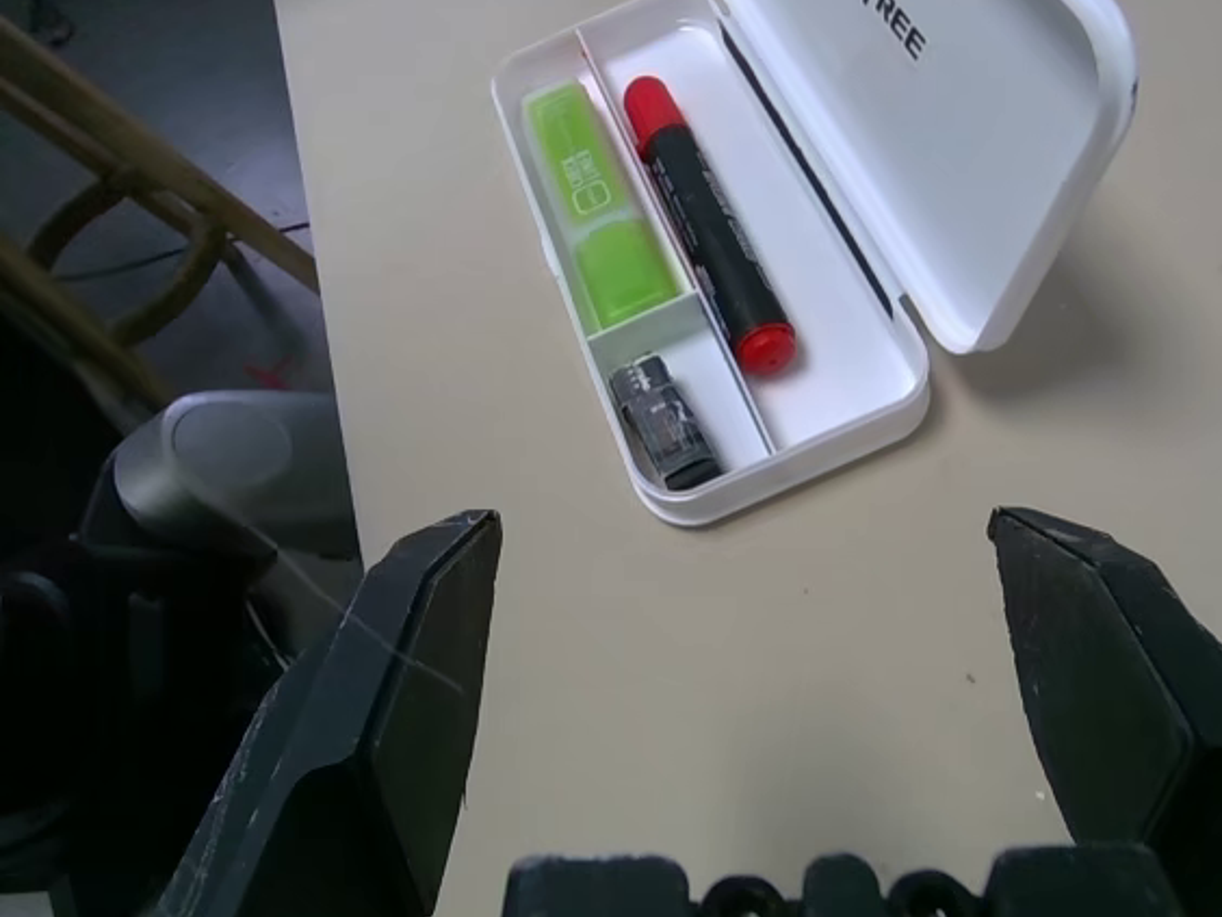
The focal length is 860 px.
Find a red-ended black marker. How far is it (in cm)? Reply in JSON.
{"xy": [748, 313], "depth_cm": 23.9}
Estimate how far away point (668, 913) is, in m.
0.06
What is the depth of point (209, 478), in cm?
42.1
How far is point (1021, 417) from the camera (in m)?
0.22
